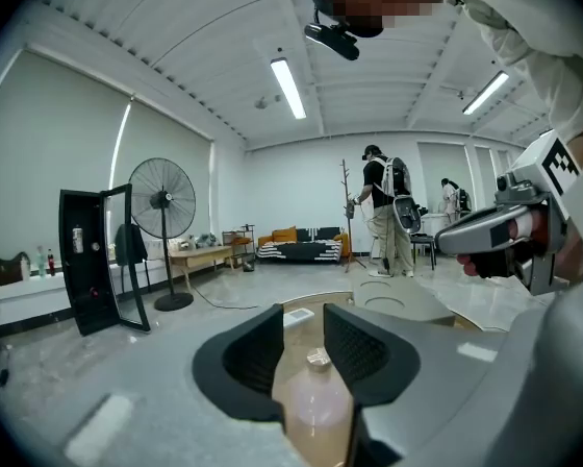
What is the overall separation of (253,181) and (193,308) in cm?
306.3

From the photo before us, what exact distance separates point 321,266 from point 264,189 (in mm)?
2170

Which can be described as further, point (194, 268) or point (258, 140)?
point (258, 140)

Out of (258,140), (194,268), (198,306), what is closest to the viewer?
(198,306)

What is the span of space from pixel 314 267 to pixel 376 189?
5.139 ft

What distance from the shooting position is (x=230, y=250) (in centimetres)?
230.0

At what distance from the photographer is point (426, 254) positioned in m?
2.490

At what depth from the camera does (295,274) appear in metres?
2.282

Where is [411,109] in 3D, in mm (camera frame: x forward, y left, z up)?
(2025, -2262, 2351)

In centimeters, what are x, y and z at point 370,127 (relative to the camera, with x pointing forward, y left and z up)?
(271.5, -164.9, 224.7)

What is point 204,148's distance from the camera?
8.536 feet

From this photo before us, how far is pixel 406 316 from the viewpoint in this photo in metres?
0.222

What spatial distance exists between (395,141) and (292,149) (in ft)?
7.615

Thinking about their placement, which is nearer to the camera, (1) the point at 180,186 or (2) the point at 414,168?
(1) the point at 180,186

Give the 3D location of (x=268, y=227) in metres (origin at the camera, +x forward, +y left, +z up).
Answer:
(3.602, 0.542, 0.132)

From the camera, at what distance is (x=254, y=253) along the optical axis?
3.430 metres

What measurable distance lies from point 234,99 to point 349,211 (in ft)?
8.664

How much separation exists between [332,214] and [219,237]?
2.294m

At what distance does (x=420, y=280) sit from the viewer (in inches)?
57.63

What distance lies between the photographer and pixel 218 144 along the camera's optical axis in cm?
270.7

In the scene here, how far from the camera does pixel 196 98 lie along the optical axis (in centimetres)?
187.3

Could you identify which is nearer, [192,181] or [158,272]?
[158,272]

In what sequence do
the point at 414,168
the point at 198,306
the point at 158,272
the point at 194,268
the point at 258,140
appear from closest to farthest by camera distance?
1. the point at 198,306
2. the point at 158,272
3. the point at 194,268
4. the point at 414,168
5. the point at 258,140
